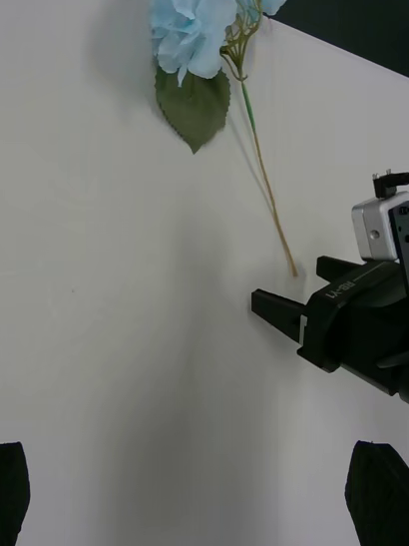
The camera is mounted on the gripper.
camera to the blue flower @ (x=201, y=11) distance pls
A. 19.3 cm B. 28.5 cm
B.
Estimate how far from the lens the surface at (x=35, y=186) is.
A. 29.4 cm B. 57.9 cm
A.
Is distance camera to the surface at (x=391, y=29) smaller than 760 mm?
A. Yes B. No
B.
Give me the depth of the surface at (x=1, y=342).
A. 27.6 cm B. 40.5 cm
A.
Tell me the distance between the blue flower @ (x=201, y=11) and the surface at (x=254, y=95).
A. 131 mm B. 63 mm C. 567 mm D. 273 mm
A.
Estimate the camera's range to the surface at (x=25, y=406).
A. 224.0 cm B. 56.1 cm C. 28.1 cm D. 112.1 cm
C.
